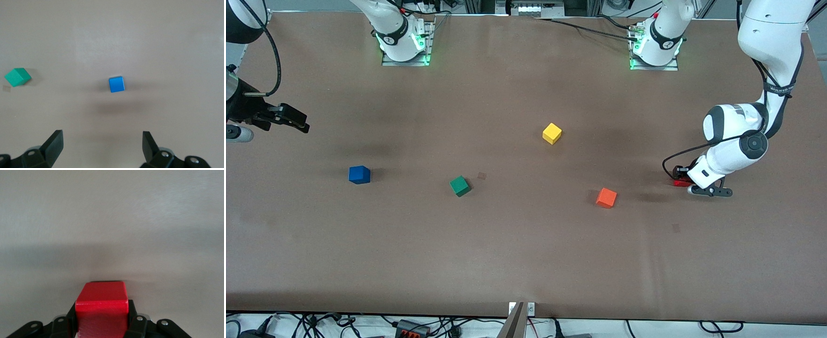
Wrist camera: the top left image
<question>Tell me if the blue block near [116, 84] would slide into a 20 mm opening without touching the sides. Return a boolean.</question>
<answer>False</answer>
